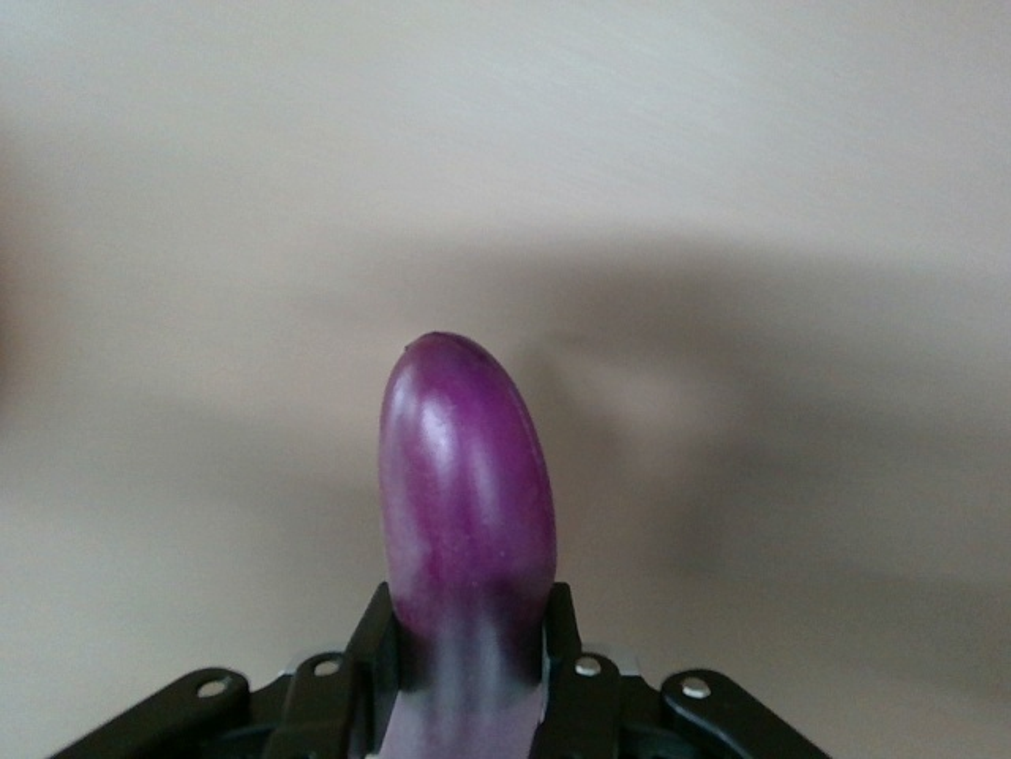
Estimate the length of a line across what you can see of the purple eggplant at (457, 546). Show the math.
Physical span ~ 3.7 cm
Edge pixels: (385, 547), (554, 545)
Span in pixels = sqrt((554 - 385)**2 + (547 - 545)**2) = 169 px
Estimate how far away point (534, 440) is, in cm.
13.3
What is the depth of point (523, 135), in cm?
17.8
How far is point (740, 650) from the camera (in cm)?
21.6
